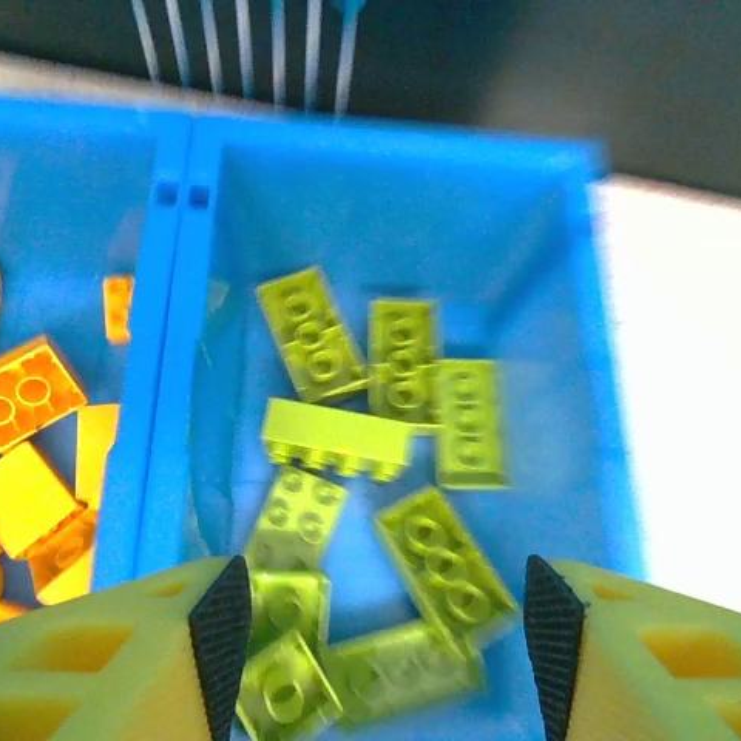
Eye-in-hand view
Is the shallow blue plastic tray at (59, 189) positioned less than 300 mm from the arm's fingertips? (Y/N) Y
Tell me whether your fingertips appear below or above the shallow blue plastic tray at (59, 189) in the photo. below
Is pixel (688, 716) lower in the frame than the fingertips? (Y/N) Y
